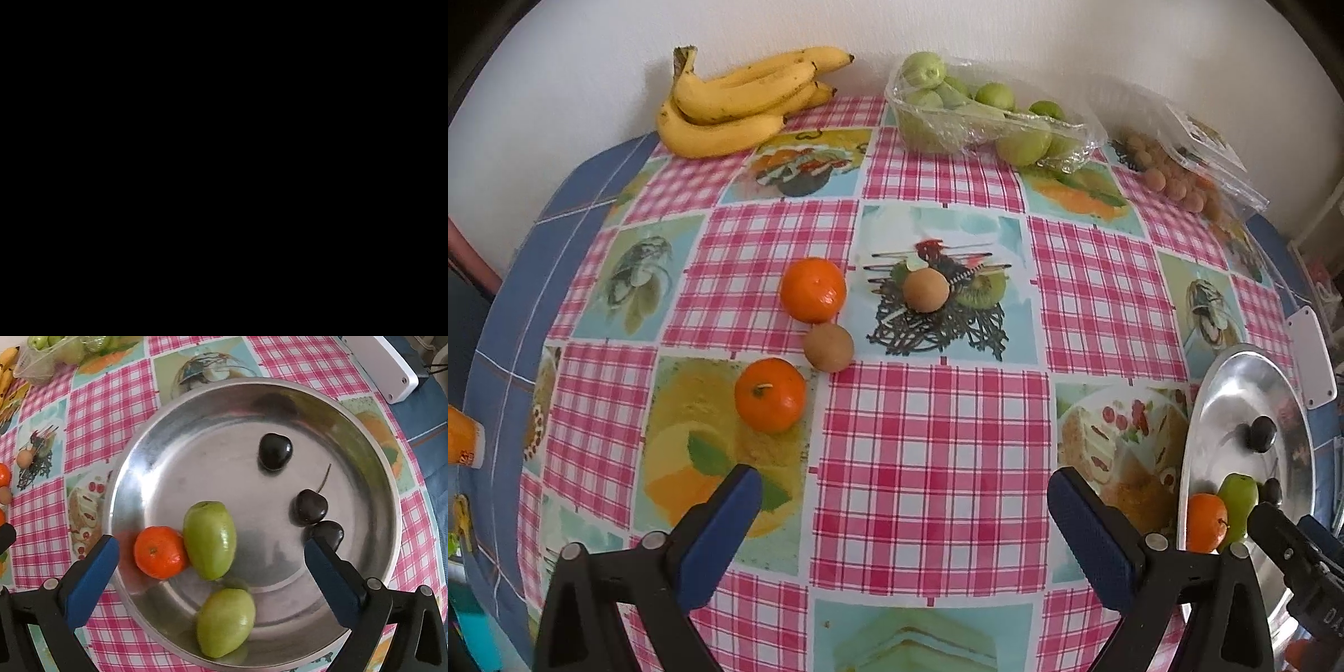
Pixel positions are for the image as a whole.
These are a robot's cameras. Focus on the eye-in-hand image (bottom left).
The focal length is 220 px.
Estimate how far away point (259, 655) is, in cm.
11.5
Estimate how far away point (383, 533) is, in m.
0.131
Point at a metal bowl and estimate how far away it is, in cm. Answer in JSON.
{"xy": [372, 450], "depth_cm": 14.4}
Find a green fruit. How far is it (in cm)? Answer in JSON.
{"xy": [210, 538], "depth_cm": 13.9}
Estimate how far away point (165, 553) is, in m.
0.140
